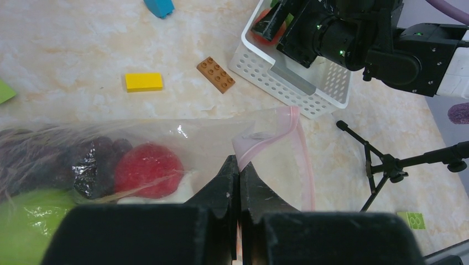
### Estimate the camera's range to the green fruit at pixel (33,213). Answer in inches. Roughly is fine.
About 9 in.

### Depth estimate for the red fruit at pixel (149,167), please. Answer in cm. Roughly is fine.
That's 29 cm.

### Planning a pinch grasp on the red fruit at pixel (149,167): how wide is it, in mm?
Maybe 78 mm.

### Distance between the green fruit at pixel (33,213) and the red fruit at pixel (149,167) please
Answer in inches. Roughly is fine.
roughly 5 in

